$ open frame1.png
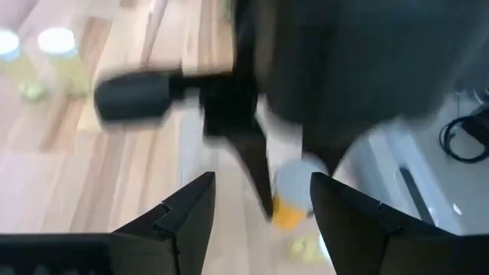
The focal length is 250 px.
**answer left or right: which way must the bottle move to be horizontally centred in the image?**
right

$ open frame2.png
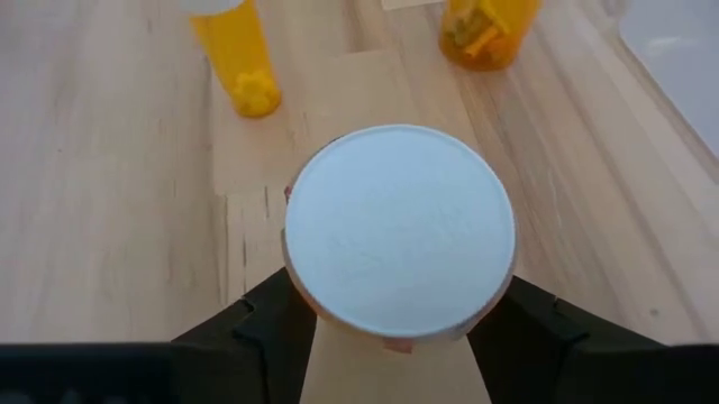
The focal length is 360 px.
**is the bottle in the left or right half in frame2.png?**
right

